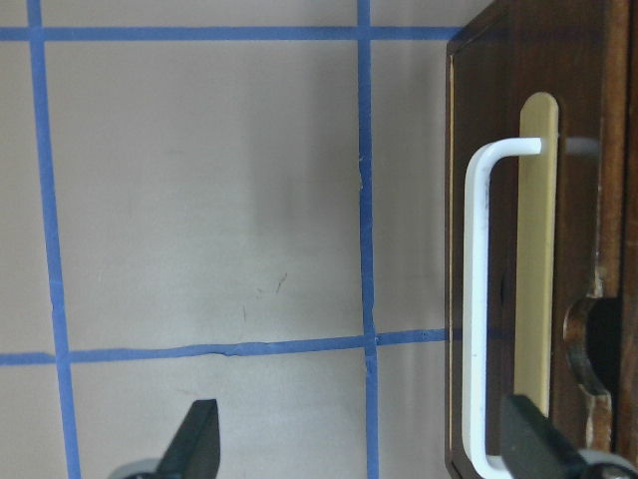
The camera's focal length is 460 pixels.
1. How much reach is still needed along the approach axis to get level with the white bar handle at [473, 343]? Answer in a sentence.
The white bar handle at [473, 343] lies ahead of the gripper tips, along the gripper axis, by 6.2cm.
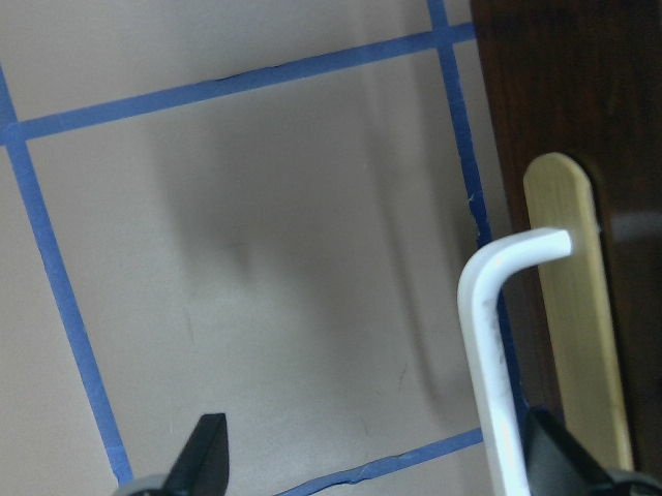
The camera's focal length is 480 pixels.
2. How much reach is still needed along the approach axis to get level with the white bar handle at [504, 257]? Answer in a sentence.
The white bar handle at [504, 257] lies ahead of the gripper tips, along the gripper axis, by 1.0cm.
